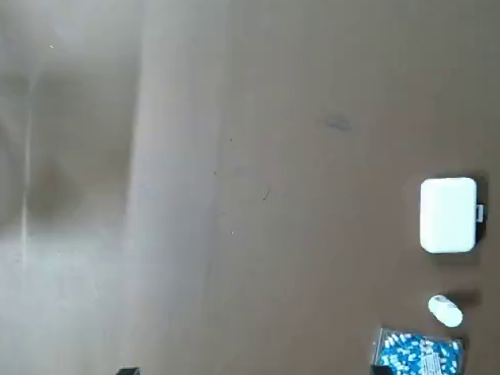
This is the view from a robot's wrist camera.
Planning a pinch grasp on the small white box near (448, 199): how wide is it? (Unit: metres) I'd estimate 0.076 metres.
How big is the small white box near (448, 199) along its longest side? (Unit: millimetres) My estimate is 107 millimetres.
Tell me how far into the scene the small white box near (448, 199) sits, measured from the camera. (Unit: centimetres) Its depth is about 56.1 centimetres.
